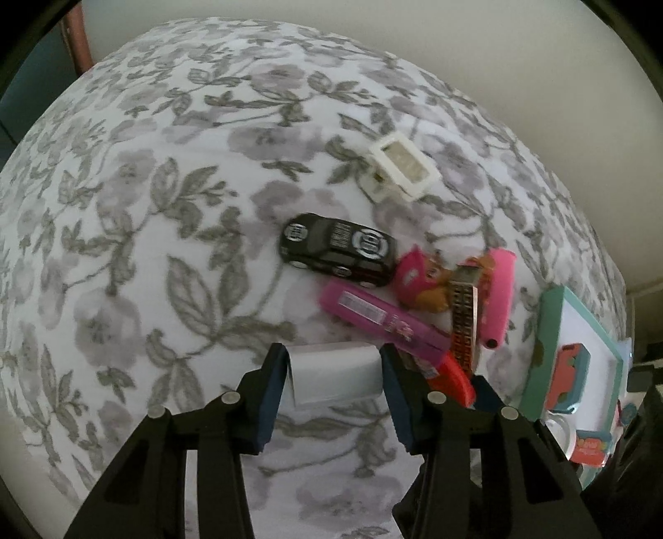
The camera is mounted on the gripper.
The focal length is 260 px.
How far is the black toy car at 338,249 from me, looking through this camera? Use a full sentence.
Looking through the camera, the black toy car at 338,249 is about 13.8 cm away.
Give me the range from the camera to the purple case at 383,319. Use a full sentence.
The camera depth at the purple case at 383,319 is 13.8 cm.
If you measured from the camera, would the surface at 400,317 or the white clip at 402,168 be closer? Use a full sentence.
Of the white clip at 402,168 and the surface at 400,317, the one nearer the lens is the surface at 400,317.
Is the small white box at 332,375 more than 7.6 cm from where the picture was taken? Return a boolean.
true
